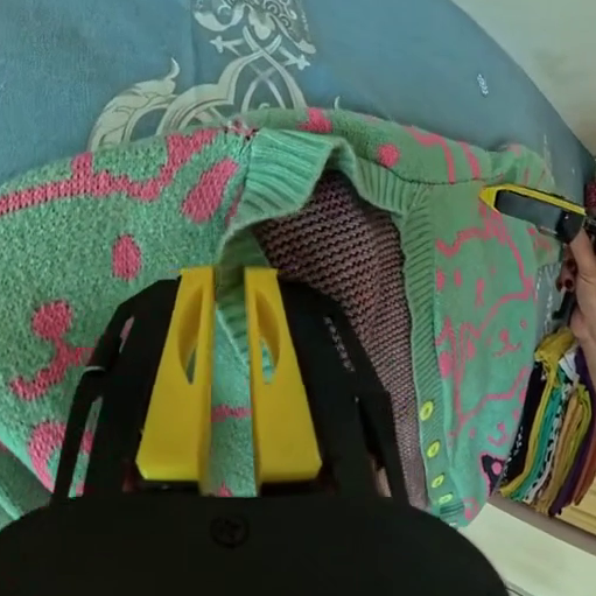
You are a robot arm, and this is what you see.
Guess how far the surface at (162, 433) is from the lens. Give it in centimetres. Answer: 6.5
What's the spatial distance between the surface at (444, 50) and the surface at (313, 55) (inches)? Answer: 8.9
